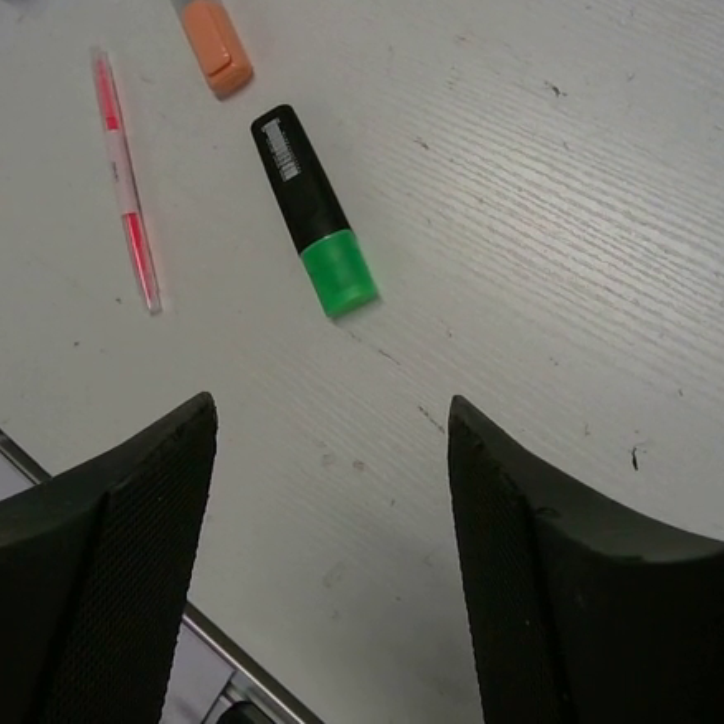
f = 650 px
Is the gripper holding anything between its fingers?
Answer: No, nothing is between them.
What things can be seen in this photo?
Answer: A black-and-green highlighter, a thin pink-red pen, part of an orange marker, a pale tabletop and two dark gripper fingers.
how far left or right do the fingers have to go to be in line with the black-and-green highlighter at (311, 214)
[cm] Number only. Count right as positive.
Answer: -1.6
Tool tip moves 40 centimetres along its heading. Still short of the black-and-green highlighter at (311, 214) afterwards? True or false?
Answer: false
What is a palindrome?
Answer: It is a word or phrase that reads the same forwards and backwards, such as "level".
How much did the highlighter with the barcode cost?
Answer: Can't tell from the photo.
